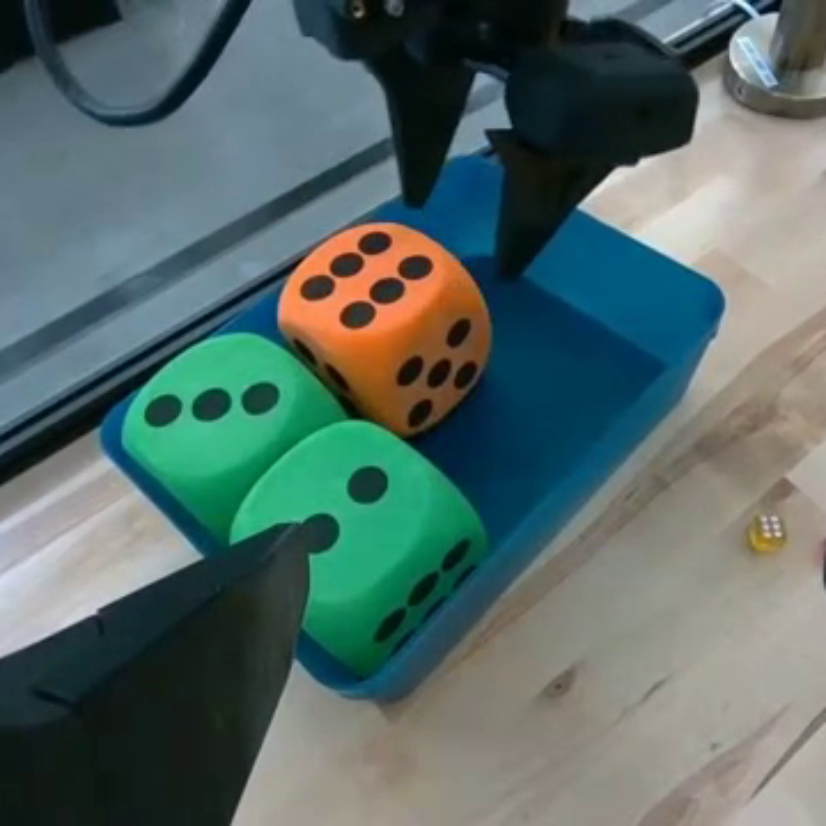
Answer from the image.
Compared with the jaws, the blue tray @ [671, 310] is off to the right.
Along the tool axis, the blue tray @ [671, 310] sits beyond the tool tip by 0.291 meters.
